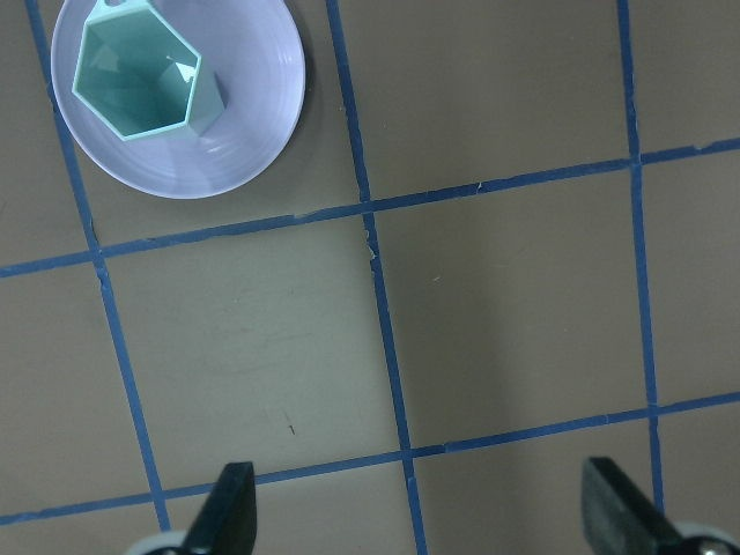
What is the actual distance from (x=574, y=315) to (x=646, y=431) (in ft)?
0.46

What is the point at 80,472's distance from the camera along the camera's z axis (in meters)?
0.51

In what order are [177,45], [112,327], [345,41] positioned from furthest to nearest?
[112,327]
[345,41]
[177,45]

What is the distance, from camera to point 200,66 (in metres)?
0.35

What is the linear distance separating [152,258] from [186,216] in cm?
4.9

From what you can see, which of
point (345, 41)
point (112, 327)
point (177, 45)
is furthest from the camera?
point (112, 327)

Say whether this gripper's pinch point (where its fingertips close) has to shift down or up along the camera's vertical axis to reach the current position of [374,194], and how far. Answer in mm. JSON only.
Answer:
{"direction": "up", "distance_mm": 132}

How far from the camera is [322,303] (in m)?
0.49

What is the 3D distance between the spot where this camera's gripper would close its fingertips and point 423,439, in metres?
0.37

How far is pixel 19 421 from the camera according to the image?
0.50 metres

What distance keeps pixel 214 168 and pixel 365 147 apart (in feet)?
0.43

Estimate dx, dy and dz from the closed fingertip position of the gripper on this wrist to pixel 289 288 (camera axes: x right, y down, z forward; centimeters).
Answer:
(-8.8, -5.0, 32.3)

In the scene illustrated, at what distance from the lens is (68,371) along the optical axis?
491 millimetres

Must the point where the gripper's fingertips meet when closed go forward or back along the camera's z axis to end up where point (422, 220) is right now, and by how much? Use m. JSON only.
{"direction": "forward", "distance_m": 0.316}

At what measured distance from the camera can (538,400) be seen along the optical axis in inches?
20.05

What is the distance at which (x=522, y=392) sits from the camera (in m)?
0.51

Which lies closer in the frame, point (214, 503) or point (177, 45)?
point (214, 503)

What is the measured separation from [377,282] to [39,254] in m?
0.30

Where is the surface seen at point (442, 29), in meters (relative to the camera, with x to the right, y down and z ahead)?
(0.058, -0.210, 0.449)

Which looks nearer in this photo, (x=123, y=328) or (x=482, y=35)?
(x=482, y=35)

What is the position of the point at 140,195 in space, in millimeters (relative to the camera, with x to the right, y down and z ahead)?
(-202, -73, 466)

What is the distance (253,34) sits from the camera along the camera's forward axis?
441 mm

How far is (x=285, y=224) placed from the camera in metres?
0.47

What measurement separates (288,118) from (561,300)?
0.952 feet

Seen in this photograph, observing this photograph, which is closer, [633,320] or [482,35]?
[482,35]

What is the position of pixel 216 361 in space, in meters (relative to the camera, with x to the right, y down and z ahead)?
(-0.144, 0.075, 0.494)

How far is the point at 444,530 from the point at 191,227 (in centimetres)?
37.8
